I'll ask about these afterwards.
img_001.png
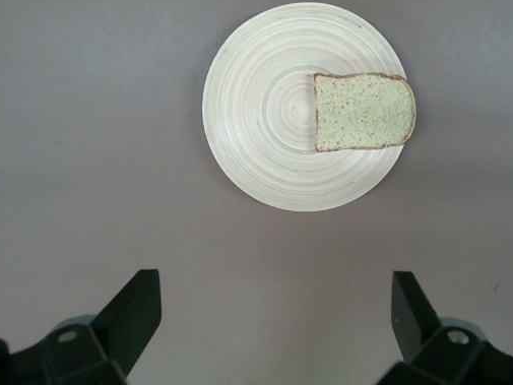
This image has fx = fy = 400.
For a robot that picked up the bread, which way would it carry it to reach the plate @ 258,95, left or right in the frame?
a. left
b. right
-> a
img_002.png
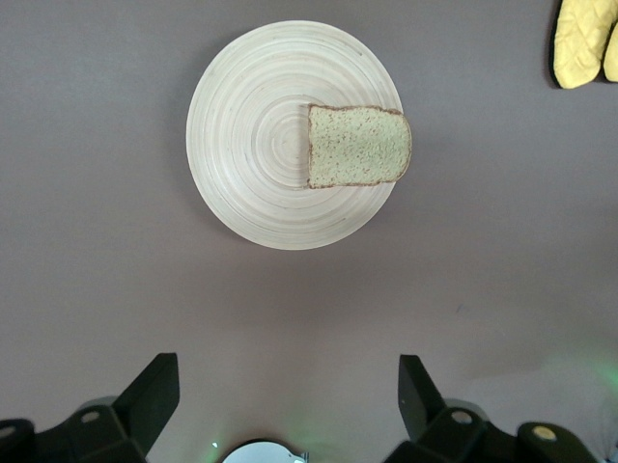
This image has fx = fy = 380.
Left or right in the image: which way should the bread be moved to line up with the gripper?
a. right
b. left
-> b
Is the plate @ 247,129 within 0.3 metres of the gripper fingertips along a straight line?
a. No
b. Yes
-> a
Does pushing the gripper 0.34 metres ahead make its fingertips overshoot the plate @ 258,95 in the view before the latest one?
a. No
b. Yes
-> a
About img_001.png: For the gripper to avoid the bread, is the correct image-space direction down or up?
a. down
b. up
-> a
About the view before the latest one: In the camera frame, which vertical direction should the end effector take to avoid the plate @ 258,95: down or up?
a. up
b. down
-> b
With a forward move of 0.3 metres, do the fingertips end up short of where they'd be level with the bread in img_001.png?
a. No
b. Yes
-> b
